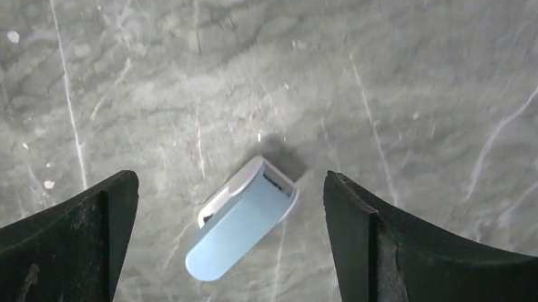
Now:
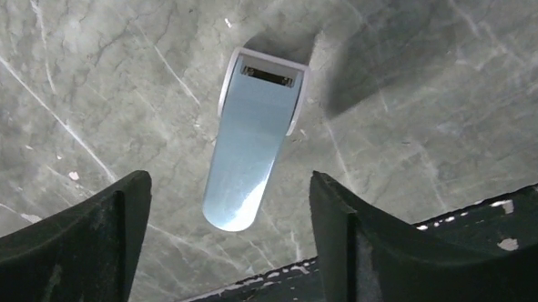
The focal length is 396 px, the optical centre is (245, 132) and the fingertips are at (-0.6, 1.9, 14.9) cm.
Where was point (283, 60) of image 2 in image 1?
[284, 176]
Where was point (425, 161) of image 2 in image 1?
[333, 274]
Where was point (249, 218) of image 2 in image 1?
[217, 274]
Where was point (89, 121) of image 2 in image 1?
[103, 151]
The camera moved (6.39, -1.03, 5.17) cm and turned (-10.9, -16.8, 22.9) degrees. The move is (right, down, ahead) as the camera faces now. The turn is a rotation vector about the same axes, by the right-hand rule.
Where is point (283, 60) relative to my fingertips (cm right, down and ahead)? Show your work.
Match in image 1: (284, 176)
Lens distortion: small
Without the rotation = (284, 176) rotated by (10.9, 16.8, -22.9) degrees = (406, 58)
Shift in x = 406 - 283 = 123 px
Pixels from centre = 406 - 245 = 161 px
Depth = (focal length × move right - pixels from centre × move ahead) / shift = (396 × 6.39 - 161 × 5.17) / 123 = (2530.44 - 832.37) / 123 = 1698.07 / 123 = 13.8 cm
Right of the camera = (x - centre x) × depth / focal length = (283 - 245) × 13.8 / 396 = 1.3 cm
Down from the camera = (y - centre y) × depth / focal length = (60 - 132) × 13.8 / 396 = -2.5 cm
From the fingertips = (right, down, depth) - fingertips = (1.3, -2.5, 13.8) - (-0.6, 1.9, 14.9) = (1.9, -4.4, -1.1) cm
Between the fingers? no
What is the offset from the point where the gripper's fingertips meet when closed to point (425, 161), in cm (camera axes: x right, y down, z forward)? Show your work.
Match in image 1: (333, 274)
Lens distortion: small
Without the rotation = (333, 274) rotated by (10.9, 16.8, -22.9) degrees = (498, 135)
Shift in x = 498 - 425 = 73 px
Pixels from centre = 498 - 245 = 253 px
Depth = (focal length × move right - pixels from centre × move ahead) / shift = (396 × 6.39 - 253 × 5.17) / 73 = (2530.44 - 1308.01) / 73 = 1222.43 / 73 = 16.7 cm
Right of the camera = (x - centre x) × depth / focal length = (425 - 245) × 16.7 / 396 = 7.6 cm
Down from the camera = (y - centre y) × depth / focal length = (161 - 132) × 16.7 / 396 = 1.2 cm
From the fingertips = (right, down, depth) - fingertips = (7.6, 1.2, 16.7) - (-0.6, 1.9, 14.9) = (8.2, -0.7, 1.8) cm
Between the fingers? no
